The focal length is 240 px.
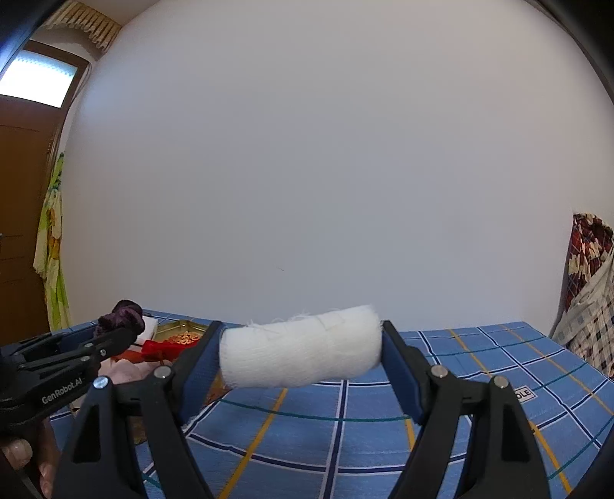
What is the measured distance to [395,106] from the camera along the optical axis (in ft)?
1.316

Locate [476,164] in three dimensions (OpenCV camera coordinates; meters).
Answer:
(0.392, -0.218, 0.375)

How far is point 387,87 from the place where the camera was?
0.397 m

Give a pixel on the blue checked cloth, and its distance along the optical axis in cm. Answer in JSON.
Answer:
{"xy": [345, 434], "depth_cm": 19.4}

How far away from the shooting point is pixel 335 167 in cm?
45.2

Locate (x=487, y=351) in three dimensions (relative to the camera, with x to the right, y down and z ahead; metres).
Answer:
(0.352, 0.163, 0.311)

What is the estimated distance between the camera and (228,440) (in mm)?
180

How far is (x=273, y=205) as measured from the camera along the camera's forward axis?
492 mm

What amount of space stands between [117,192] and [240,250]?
0.528 m

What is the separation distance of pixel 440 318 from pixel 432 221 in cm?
20.8

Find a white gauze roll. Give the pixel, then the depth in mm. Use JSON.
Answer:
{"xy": [301, 347], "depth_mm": 98}

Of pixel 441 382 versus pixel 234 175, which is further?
pixel 234 175

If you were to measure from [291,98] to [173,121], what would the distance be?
35.0cm

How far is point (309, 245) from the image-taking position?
1.589 feet

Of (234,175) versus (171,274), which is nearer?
(234,175)

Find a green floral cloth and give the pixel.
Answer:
(50, 246)

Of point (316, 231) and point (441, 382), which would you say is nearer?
point (441, 382)

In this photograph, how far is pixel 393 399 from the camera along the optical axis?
248mm

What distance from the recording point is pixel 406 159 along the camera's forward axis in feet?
1.365

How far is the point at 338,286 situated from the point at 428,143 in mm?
367
